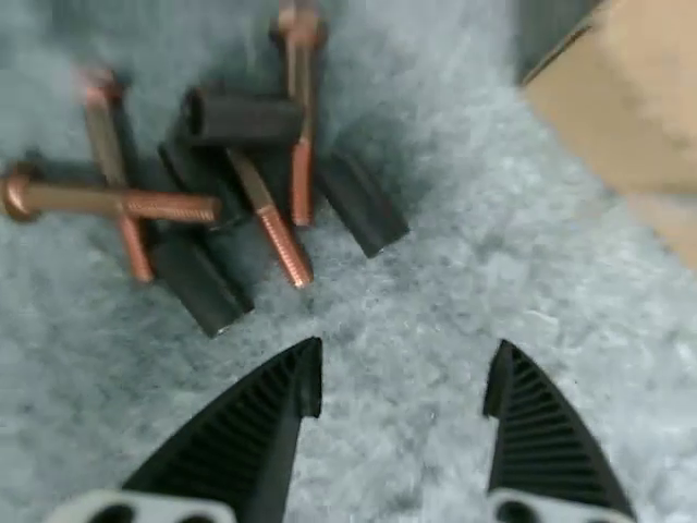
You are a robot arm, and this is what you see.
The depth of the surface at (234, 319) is 15.6 centimeters.
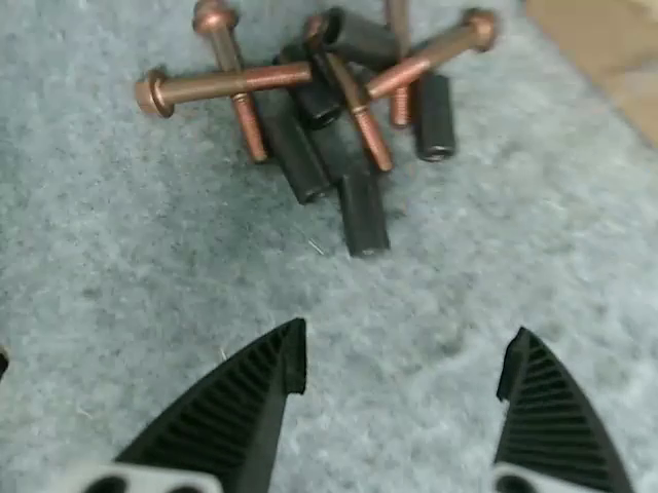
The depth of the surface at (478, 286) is 19.9 centimeters.
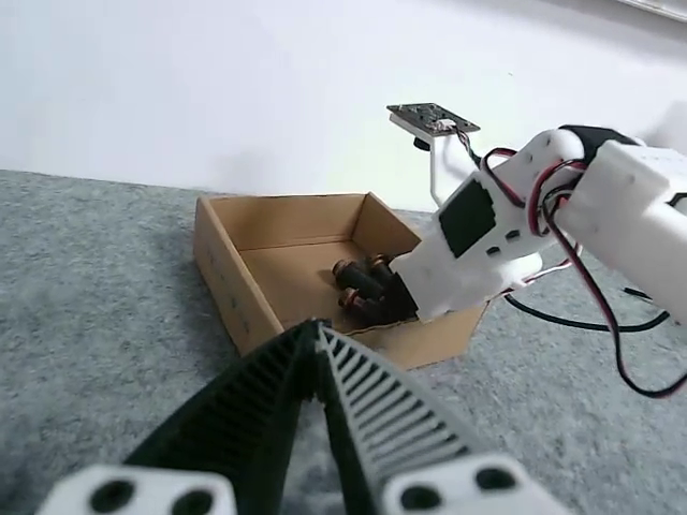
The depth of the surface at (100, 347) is 27.2 centimeters.
